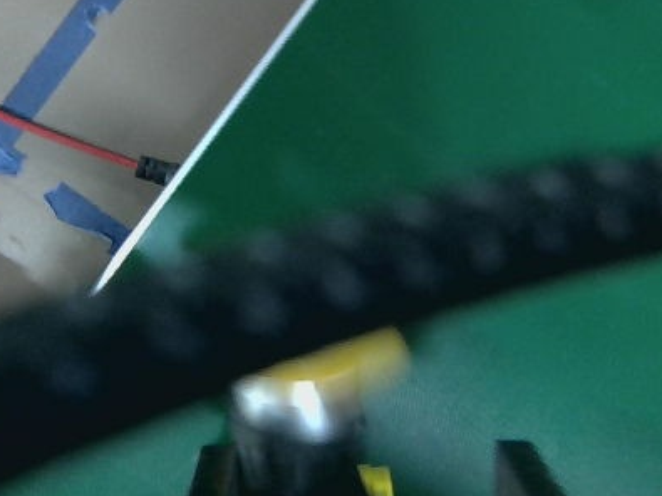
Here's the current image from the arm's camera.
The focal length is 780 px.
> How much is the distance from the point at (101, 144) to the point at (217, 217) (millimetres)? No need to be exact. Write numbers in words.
Eighty millimetres
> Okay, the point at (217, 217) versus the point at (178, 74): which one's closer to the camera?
The point at (217, 217)
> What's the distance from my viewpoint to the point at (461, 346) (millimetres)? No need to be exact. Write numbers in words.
One hundred ninety-one millimetres
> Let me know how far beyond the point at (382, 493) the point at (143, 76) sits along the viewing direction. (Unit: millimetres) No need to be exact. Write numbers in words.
Fifty-four millimetres
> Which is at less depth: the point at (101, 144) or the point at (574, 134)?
The point at (574, 134)
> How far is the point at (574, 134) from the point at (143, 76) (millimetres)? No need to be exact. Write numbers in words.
One hundred twenty-seven millimetres
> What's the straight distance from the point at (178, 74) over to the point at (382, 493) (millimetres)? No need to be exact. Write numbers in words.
One hundred thirty-six millimetres
